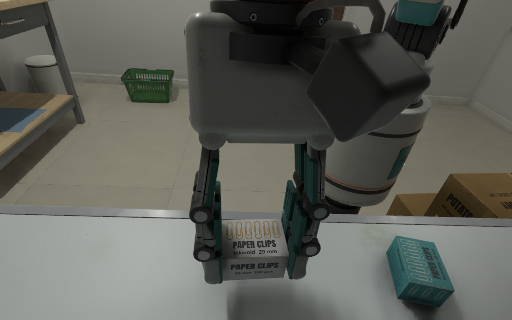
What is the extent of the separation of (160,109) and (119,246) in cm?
239.1

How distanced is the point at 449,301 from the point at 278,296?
0.165 m

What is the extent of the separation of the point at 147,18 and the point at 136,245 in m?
2.796

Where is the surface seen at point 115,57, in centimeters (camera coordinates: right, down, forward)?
(-140.3, -102.3, 272.7)

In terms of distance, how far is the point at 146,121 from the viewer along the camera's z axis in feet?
7.523

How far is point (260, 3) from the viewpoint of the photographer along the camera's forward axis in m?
0.115

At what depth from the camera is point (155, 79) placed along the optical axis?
2687mm

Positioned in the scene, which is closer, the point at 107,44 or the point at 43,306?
the point at 43,306

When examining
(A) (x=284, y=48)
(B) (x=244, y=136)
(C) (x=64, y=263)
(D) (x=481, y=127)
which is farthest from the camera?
(D) (x=481, y=127)

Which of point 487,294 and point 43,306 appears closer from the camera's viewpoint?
point 43,306

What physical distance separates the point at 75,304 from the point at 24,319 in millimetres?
36

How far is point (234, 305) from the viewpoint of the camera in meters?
0.242

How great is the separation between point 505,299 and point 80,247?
1.394 feet

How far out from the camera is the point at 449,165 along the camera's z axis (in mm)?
2120

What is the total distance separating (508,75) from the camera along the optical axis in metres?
2.713

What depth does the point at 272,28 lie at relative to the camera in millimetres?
122

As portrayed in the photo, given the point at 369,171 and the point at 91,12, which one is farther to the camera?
the point at 91,12

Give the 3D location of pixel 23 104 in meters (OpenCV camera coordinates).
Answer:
(-1.577, -0.377, 1.853)

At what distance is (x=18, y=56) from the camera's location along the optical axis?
224.6 cm

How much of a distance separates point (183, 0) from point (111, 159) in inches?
62.80

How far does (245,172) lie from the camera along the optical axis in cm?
184.4

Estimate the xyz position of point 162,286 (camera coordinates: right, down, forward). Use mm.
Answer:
(-86, 116, 251)

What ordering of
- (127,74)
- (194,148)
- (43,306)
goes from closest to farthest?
(43,306)
(194,148)
(127,74)
